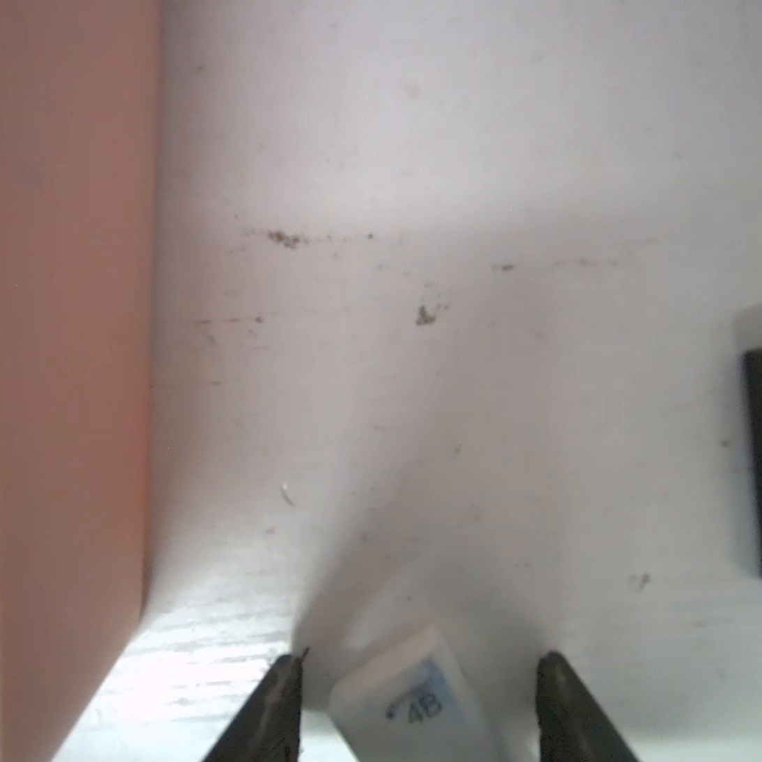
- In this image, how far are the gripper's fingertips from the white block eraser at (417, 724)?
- 7 mm.
